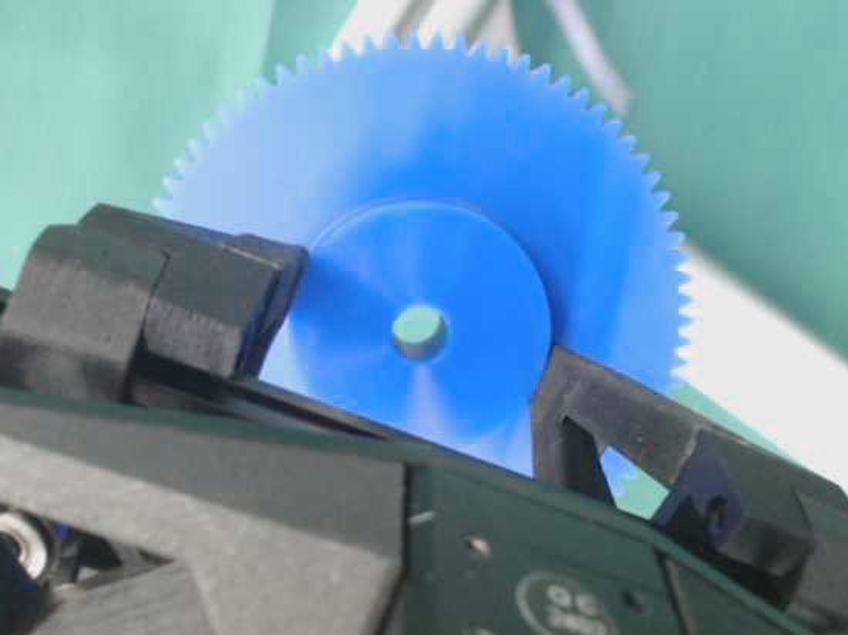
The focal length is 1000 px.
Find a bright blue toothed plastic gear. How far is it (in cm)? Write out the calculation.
Position in the image: (443, 178)
Edge pixels: (325, 55), (530, 394)
Size in the image = √((530 − 325)² + (394 − 55)²) = 396 px
Real size ≈ 6.8 cm
Distance from the camera = focal length × real size / size in the image = 1000 × 6.8 / 396 = 17.2 cm
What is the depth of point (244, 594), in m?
0.090
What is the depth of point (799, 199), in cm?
28.9
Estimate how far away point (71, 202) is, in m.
0.284
